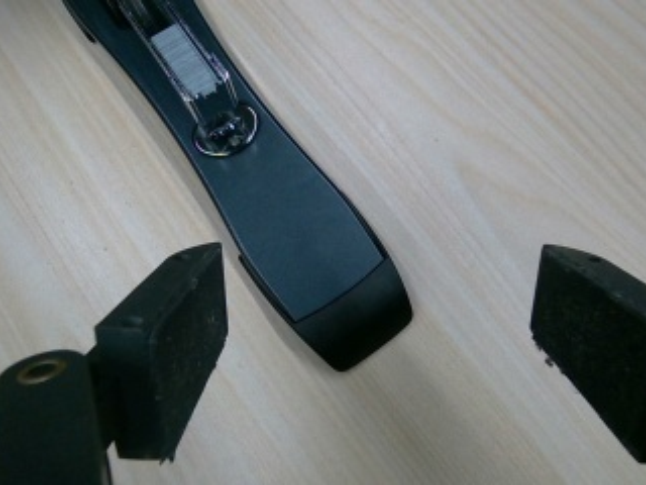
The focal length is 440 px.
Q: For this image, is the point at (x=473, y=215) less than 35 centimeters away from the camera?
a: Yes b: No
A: a: Yes
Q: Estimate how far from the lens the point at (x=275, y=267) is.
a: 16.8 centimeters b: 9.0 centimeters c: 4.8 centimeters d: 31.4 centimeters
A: a: 16.8 centimeters
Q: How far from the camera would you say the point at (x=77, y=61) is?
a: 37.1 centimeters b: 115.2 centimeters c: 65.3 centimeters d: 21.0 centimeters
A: d: 21.0 centimeters
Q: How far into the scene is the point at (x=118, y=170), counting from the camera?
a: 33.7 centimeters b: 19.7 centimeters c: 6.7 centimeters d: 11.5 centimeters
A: b: 19.7 centimeters
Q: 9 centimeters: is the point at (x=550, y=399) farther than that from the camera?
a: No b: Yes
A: b: Yes
